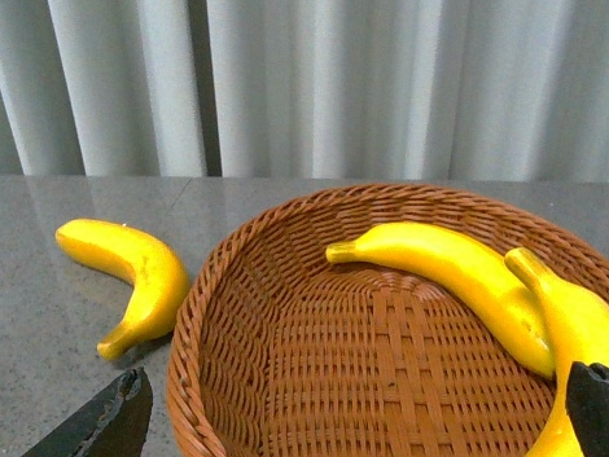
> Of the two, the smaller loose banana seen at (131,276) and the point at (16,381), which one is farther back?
smaller loose banana seen at (131,276)
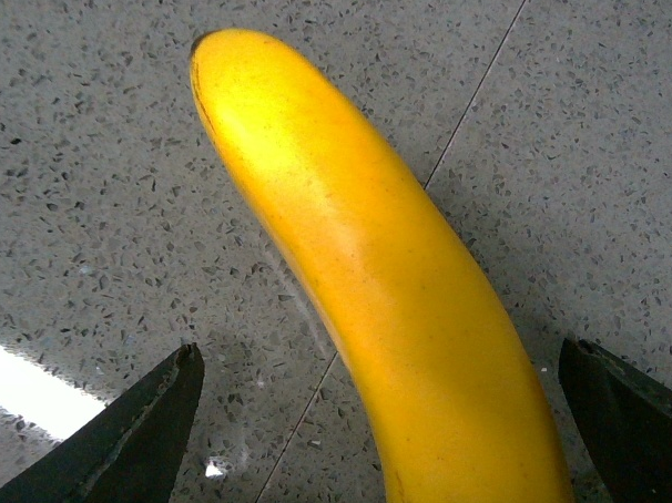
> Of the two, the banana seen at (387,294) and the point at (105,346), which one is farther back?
point at (105,346)
